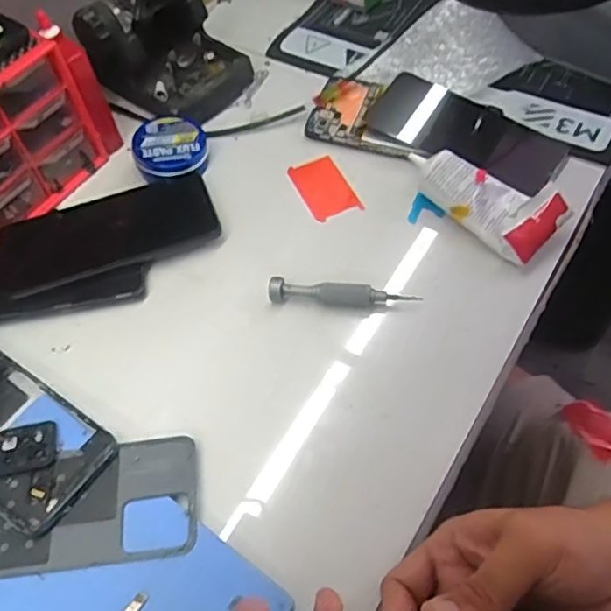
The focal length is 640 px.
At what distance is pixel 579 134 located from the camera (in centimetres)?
53.3

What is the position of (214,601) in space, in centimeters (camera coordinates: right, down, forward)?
(-5.1, 16.6, 35.6)

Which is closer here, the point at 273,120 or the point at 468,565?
the point at 468,565

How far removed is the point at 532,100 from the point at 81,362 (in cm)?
43.3

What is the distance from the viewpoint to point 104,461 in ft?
1.315

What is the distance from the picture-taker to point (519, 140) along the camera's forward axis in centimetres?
56.1

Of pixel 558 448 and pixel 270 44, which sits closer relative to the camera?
pixel 558 448

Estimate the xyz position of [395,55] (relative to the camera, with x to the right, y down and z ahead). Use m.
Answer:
(0.083, -0.231, 0.587)

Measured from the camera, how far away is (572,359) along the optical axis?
122.8 centimetres

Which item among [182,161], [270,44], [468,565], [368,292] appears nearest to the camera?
[468,565]

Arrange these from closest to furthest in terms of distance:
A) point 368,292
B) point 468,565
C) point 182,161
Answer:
point 468,565, point 368,292, point 182,161

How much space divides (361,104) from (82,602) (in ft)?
1.447

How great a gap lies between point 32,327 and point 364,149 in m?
0.303

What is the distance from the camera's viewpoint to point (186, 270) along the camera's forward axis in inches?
19.13

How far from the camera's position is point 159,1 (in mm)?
586

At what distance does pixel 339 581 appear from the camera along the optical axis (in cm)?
36.3

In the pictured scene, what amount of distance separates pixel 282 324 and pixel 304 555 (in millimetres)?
162

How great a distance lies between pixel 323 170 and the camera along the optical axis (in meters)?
0.546

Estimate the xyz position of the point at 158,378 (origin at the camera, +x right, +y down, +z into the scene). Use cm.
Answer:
(-10.4, 5.2, 45.2)

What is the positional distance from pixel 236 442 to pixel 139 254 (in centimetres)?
17.5

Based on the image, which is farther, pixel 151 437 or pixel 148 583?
pixel 151 437

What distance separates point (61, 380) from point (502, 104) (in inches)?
16.78

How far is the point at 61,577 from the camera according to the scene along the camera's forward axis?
0.369 m
